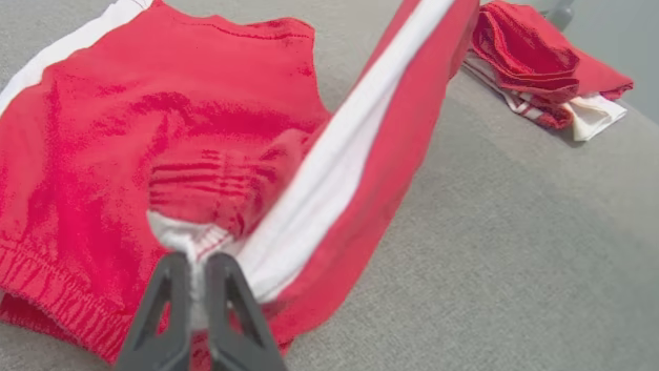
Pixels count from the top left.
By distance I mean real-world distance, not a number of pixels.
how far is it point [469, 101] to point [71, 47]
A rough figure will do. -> Straight line: 31 centimetres.
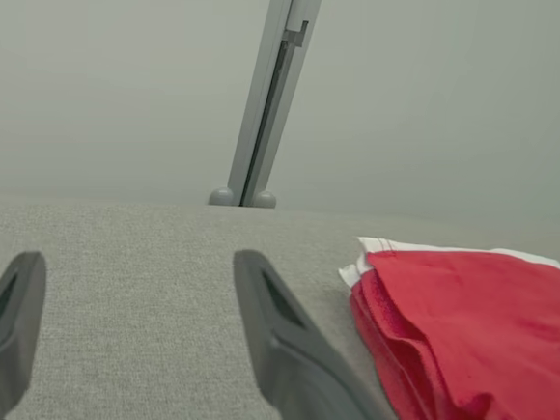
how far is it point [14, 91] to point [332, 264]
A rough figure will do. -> Straight line: 52 centimetres.
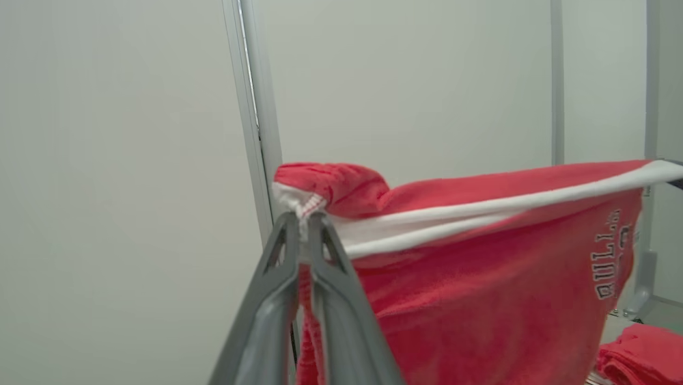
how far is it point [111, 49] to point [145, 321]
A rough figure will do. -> Straight line: 48 centimetres.
